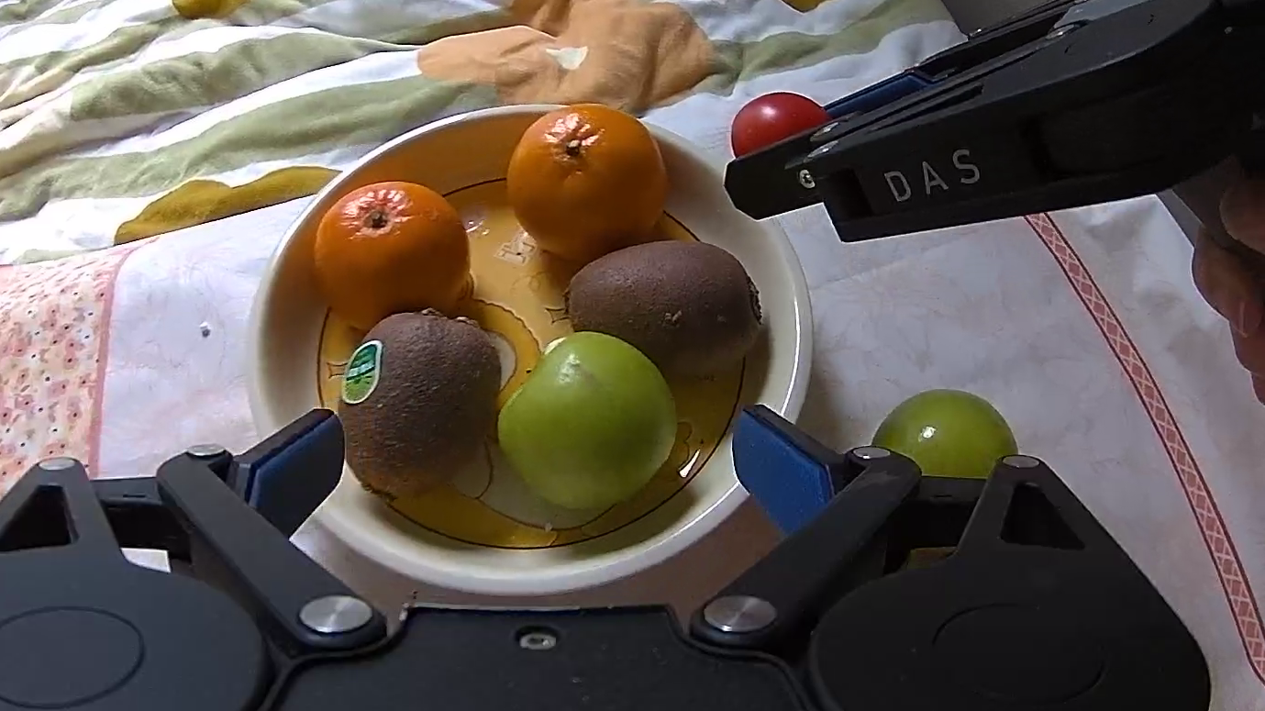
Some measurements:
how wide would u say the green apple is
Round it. I'd put it at 5 centimeters.
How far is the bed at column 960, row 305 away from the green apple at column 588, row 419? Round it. Best guess: 19 centimeters.
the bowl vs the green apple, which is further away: I think the bowl.
